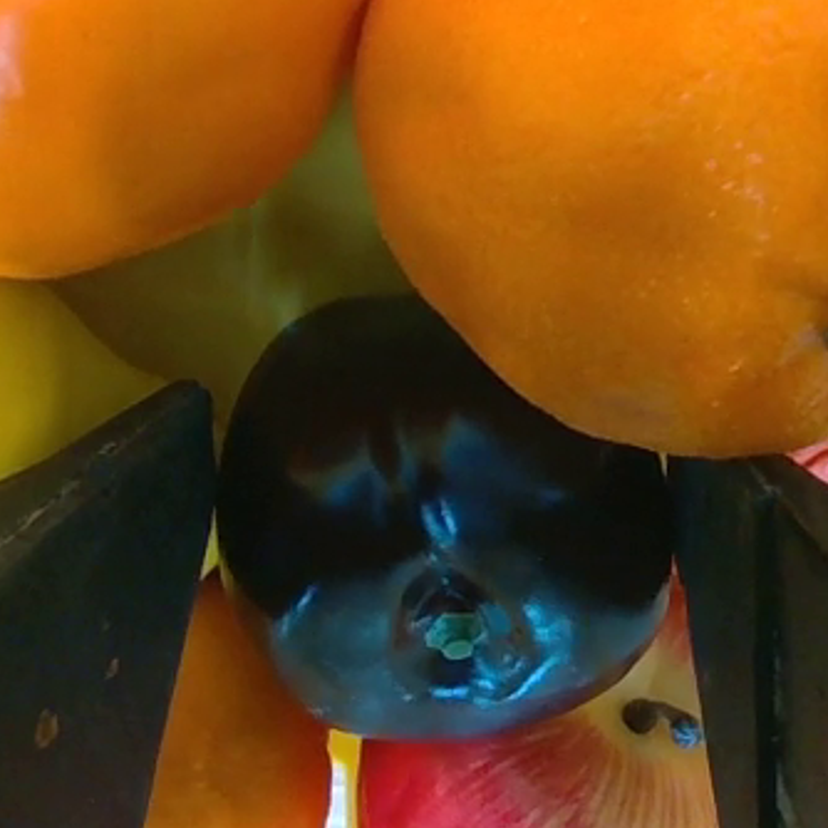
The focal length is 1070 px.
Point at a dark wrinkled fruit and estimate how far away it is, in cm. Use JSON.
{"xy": [442, 529], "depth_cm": 12.3}
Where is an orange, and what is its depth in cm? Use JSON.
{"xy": [742, 83], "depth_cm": 8.1}
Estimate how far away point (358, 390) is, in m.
0.128
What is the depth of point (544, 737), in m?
0.153
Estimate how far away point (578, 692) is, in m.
0.136
